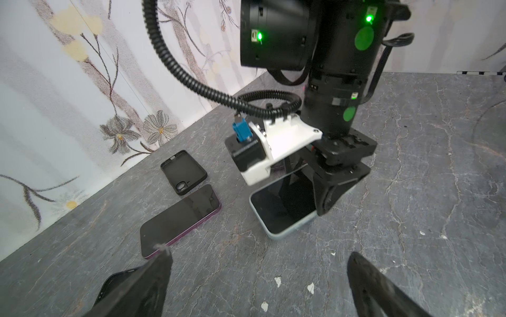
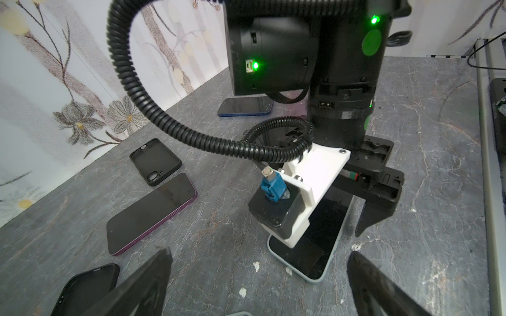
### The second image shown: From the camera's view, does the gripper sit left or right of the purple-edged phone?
right

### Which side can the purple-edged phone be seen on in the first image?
left

